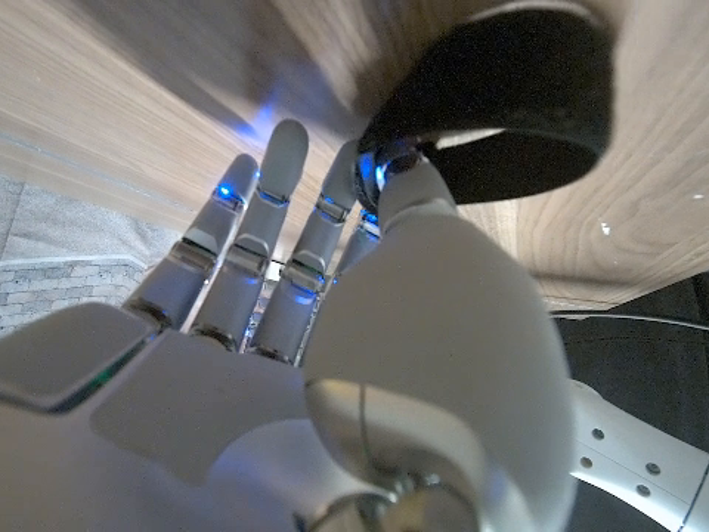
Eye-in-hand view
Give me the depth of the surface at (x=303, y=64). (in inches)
About 4.2 in.
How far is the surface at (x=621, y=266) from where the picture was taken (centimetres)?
About 26.0 cm.
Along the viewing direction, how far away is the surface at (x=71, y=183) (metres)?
About 0.378 m.
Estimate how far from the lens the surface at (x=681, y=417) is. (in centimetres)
About 135.5 cm.
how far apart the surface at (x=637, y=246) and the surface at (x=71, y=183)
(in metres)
About 0.553 m.
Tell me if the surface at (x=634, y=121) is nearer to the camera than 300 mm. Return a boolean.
True
